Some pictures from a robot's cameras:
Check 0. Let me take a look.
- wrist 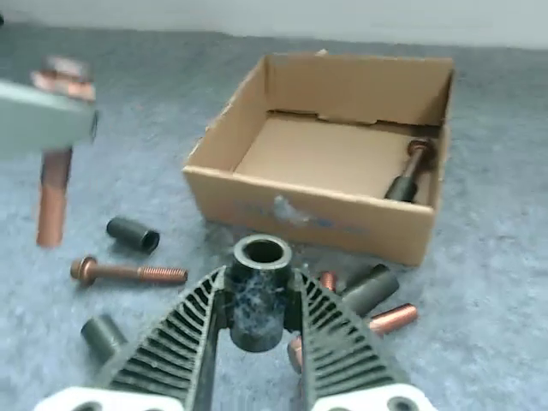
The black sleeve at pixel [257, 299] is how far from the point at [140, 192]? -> around 0.233 m
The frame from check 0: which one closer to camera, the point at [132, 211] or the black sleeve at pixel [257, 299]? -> the black sleeve at pixel [257, 299]
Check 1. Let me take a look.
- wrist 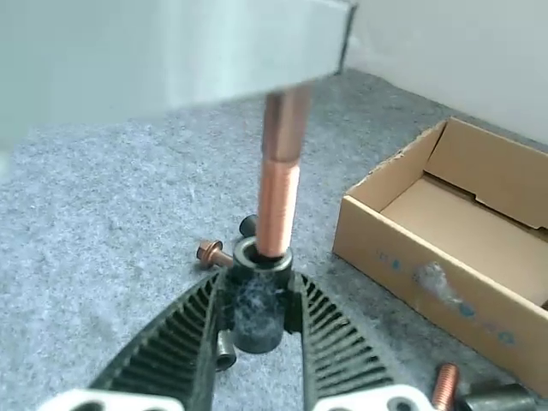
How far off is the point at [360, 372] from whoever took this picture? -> around 0.082 m
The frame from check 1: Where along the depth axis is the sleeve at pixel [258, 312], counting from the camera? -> around 0.111 m
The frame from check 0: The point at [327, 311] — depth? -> around 0.102 m
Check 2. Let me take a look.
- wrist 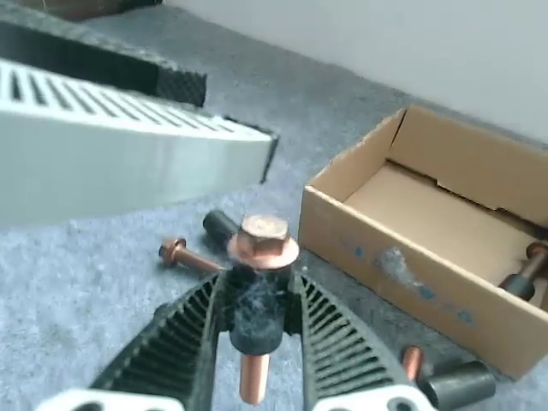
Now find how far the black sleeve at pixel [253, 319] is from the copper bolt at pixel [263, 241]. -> around 0.024 m
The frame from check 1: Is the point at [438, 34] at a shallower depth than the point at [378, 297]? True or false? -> false
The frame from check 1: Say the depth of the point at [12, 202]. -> around 0.297 m
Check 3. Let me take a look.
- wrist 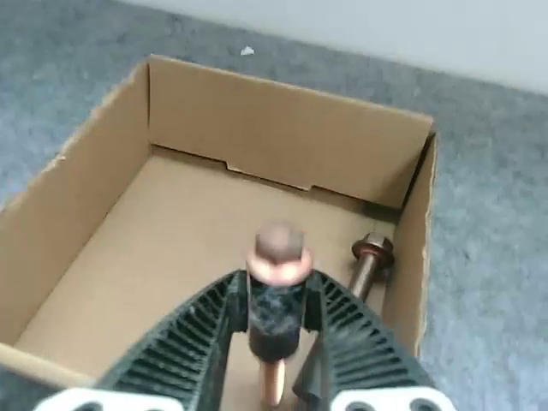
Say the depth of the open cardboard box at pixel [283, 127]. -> around 0.201 m
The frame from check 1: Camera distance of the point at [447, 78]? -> around 0.453 m
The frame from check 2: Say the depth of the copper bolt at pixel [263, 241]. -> around 0.105 m
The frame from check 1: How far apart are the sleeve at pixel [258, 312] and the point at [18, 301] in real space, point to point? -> around 0.197 m
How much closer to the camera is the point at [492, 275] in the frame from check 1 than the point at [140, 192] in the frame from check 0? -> 0.047 m
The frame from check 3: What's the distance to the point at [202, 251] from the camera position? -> around 0.194 m
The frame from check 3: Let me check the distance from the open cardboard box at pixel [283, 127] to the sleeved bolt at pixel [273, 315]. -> around 0.116 m
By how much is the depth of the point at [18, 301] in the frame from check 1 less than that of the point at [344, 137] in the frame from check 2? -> 0.154 m
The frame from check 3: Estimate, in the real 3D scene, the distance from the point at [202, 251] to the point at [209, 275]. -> around 0.014 m
